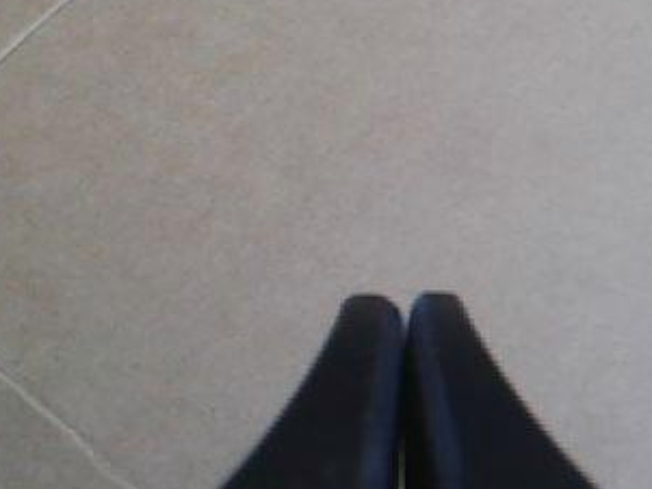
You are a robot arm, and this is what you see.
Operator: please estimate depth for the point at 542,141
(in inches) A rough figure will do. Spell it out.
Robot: Ten inches
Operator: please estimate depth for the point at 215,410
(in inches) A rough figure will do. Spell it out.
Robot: Nine inches
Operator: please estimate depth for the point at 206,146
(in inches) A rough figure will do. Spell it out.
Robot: Ten inches
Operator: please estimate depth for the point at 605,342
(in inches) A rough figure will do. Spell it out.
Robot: Nine inches
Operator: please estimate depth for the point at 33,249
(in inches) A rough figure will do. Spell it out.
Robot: Ten inches
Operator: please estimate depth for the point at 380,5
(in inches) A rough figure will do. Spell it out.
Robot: Eleven inches
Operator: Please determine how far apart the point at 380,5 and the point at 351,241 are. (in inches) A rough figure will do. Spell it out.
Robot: Three inches
